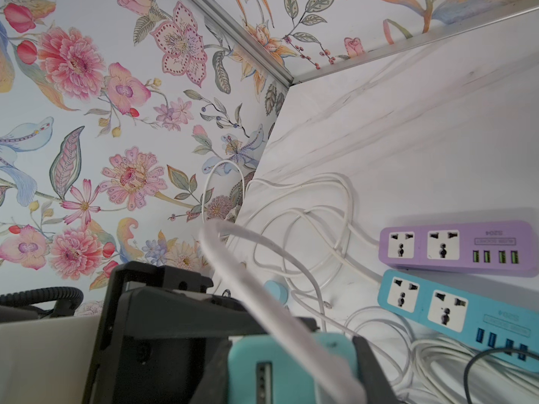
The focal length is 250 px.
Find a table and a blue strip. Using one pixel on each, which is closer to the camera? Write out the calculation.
Table: at (475, 134), depth ≈ 34.4 cm
Blue strip: at (467, 319), depth ≈ 26.4 cm
Depths: 26.4 < 34.4
Closer to the camera: blue strip
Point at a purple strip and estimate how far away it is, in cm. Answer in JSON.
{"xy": [458, 248], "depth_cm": 29.0}
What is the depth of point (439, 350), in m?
0.288
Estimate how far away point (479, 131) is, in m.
0.341
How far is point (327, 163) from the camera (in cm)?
54.5
